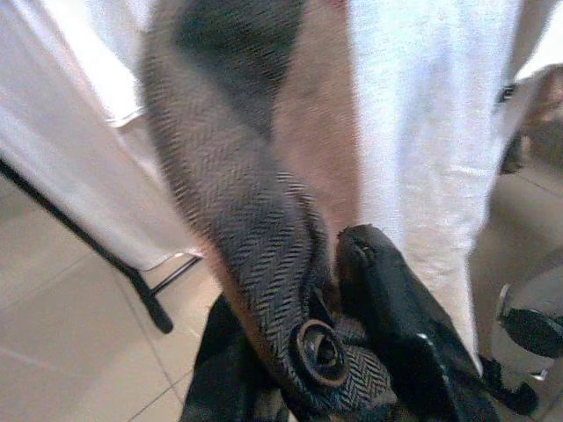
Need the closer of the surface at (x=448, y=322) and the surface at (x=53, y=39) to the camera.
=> The surface at (x=448, y=322) is closer.
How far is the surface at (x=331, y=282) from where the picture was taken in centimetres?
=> Its depth is about 7.9 centimetres.
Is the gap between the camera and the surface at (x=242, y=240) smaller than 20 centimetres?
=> Yes.
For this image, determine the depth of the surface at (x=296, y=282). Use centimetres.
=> About 6.7 centimetres from the camera.
